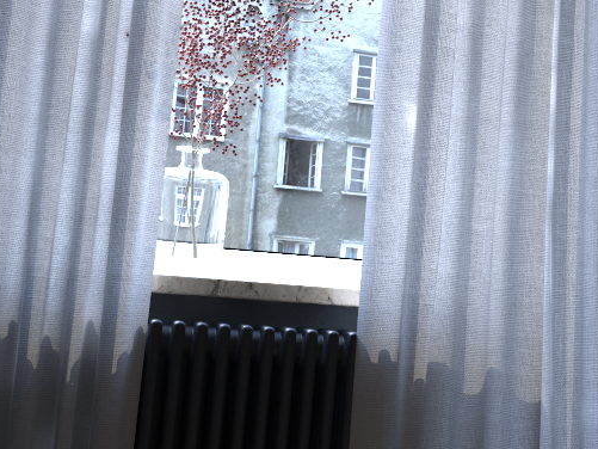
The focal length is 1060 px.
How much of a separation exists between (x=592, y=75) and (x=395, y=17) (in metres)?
0.49

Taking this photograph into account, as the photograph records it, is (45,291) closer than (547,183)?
Yes

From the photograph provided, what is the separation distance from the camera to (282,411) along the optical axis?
224 centimetres

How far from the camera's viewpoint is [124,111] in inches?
84.6

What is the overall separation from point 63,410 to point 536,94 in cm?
118

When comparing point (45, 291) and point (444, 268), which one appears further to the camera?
point (444, 268)

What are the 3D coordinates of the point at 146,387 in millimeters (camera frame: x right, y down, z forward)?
(-302, 325, 2194)

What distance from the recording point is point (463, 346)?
89.0 inches

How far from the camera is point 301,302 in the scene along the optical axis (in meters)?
2.37

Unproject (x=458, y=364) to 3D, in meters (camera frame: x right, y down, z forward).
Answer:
(0.34, 0.30, 2.27)

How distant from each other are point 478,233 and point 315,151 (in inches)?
21.8

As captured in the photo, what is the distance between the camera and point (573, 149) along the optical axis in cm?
232

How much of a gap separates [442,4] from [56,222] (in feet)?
3.04

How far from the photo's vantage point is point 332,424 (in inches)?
92.8

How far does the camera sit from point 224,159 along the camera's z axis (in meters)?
2.61

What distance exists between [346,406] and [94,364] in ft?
1.72

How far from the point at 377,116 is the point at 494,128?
0.86ft

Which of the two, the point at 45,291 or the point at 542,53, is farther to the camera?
the point at 542,53

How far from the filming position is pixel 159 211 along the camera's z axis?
7.27ft

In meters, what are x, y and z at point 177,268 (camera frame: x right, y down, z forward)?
(-0.26, 0.09, 2.34)

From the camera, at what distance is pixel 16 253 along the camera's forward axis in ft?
7.03
